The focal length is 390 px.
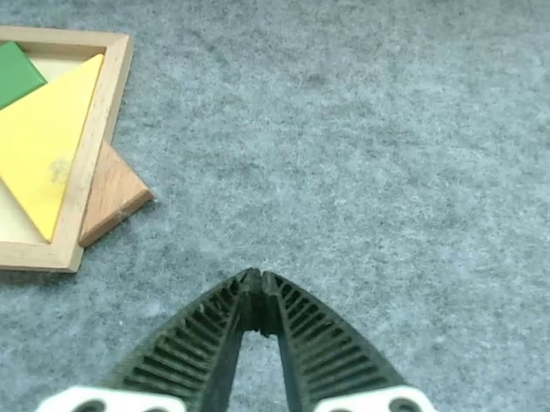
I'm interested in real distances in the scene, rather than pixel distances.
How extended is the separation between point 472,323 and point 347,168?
84mm

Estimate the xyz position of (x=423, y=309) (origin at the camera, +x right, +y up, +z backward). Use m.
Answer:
(0.057, -0.042, -0.160)

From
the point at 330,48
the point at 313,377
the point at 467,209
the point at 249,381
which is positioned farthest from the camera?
the point at 330,48

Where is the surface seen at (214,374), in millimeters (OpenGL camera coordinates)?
(-15, -36, -84)

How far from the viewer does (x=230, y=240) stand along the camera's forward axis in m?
0.167

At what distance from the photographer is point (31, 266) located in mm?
150

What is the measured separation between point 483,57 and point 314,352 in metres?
0.197

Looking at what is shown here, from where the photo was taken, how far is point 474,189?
0.595 ft

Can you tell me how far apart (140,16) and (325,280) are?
17.3 centimetres

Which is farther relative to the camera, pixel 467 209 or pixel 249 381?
pixel 467 209

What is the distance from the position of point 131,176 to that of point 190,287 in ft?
0.177

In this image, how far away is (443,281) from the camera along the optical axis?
0.538 feet

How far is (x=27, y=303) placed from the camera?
0.503ft

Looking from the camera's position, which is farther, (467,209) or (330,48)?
(330,48)

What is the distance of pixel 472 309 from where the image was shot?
160 millimetres

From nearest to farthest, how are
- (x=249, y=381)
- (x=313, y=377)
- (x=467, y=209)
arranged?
(x=313, y=377), (x=249, y=381), (x=467, y=209)

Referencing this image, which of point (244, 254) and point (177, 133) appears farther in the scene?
point (177, 133)

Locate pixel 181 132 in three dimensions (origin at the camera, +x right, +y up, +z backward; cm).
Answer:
(-5.0, 3.5, -18.6)

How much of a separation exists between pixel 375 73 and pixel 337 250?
10.0cm

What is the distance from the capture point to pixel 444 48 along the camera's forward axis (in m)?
0.214

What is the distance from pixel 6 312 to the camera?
0.152 meters

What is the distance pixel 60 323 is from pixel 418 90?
196 mm

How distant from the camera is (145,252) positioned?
163 millimetres
